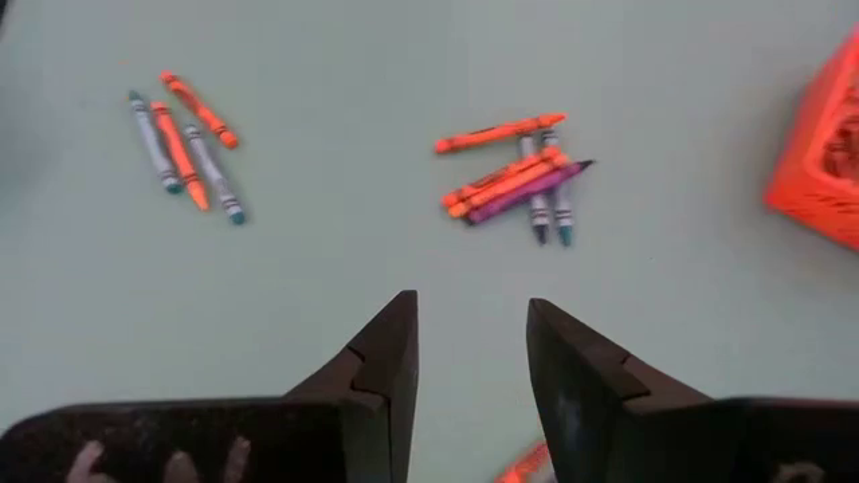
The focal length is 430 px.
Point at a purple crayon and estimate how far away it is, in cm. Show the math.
Position in the image: (553, 179)
Endpoints: (469, 219), (592, 160)
Apparent span = sqrt((592 - 469)**2 + (219 - 160)**2) = 136 px
Real span ~ 9.0 cm
Distance from the camera = focal length * real span / apparent span = 430 * 9.0 / 136 = 28.5 cm
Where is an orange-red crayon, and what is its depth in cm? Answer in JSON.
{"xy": [177, 86], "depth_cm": 30.7}
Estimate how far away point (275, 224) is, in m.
0.284
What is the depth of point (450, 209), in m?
0.285
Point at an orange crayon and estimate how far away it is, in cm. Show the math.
Position in the image: (508, 129)
Endpoints: (435, 148), (565, 116)
Apparent span = sqrt((565 - 435)**2 + (148 - 116)**2) = 134 px
Real span ~ 9.2 cm
Distance from the camera = focal length * real span / apparent span = 430 * 9.2 / 134 = 29.5 cm
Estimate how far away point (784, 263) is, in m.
0.285
